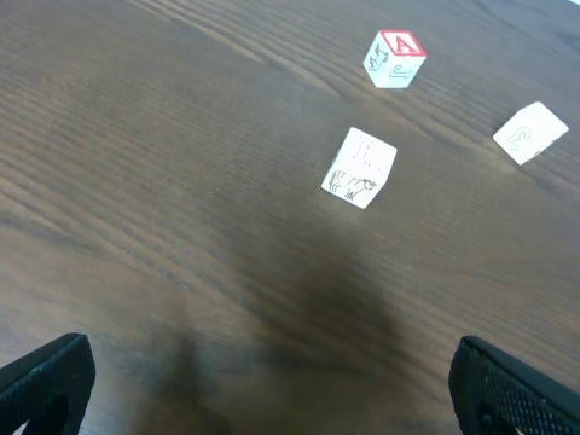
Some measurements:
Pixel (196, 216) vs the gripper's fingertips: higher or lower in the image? Higher
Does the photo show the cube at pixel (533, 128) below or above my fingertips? Above
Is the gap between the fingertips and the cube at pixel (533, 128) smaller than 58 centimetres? Yes
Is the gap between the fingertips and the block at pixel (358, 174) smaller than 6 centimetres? No
